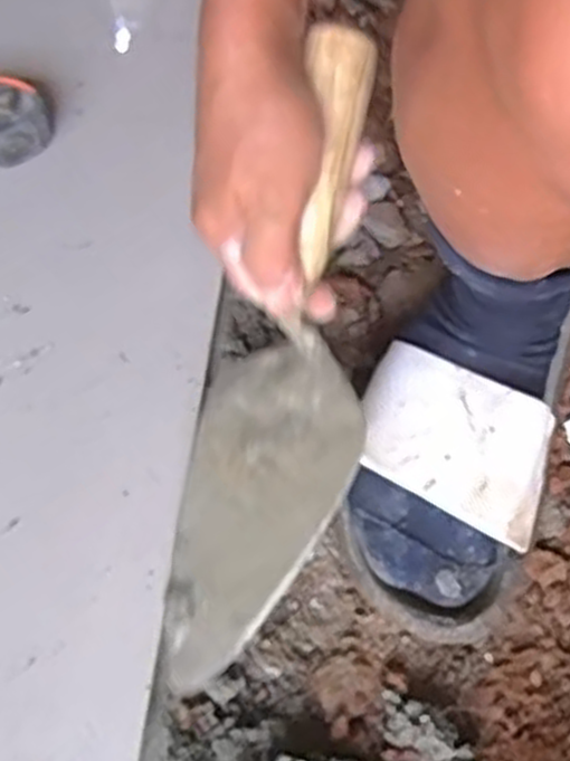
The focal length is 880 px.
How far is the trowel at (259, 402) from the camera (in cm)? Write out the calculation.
Opposite edges: (374, 41), (187, 696)
Actual size ~ 32.1 cm
Size in pixels = sqrt((374 - 187)**2 + (696 - 41)**2) = 681 px
Distance from the camera = focal length * actual size / size in pixels = 880 * 32.1 / 681 = 41.5 cm
